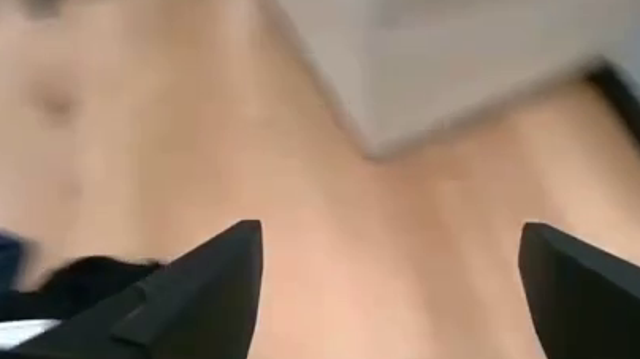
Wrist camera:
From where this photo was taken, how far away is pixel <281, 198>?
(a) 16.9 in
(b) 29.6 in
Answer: (a) 16.9 in
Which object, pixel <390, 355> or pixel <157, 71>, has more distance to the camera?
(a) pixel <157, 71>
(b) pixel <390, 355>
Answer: (a) pixel <157, 71>
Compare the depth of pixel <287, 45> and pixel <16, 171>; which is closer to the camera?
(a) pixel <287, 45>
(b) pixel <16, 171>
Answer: (b) pixel <16, 171>
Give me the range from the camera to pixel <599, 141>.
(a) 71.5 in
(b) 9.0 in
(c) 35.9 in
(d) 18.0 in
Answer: (d) 18.0 in
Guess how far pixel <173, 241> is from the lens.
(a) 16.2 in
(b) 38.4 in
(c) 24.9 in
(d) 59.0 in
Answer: (a) 16.2 in
